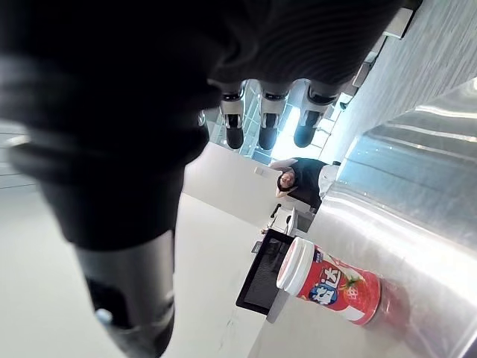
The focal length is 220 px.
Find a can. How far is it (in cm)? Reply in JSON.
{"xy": [314, 276], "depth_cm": 22.3}
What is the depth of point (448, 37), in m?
1.450
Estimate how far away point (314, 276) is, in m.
0.224
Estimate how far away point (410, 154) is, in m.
0.327
